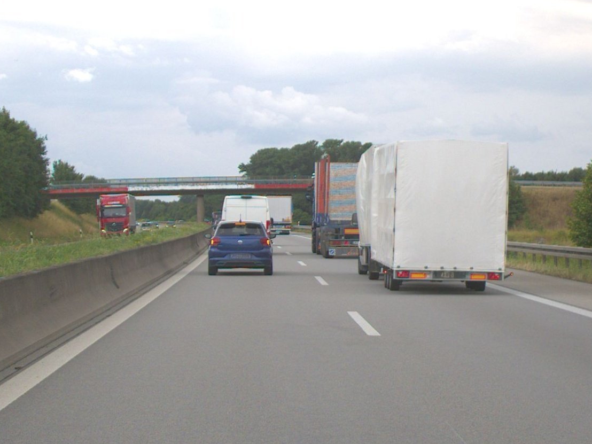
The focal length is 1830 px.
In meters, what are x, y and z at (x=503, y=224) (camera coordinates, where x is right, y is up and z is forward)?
(3.95, -0.04, 34.78)

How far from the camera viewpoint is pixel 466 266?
34.9 metres

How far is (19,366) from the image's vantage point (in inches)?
713

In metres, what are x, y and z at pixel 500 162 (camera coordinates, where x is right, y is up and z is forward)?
(3.88, 1.13, 34.82)

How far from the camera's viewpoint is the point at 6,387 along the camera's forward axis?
16126mm

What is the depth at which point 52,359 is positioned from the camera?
62.8 ft

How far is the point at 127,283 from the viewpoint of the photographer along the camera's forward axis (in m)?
32.2

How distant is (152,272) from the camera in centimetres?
3879

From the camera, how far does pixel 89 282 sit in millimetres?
26343

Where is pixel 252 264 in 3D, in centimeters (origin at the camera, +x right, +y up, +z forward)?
(-109, -106, 4650)

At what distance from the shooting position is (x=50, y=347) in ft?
66.3

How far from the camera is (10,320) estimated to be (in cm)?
1872
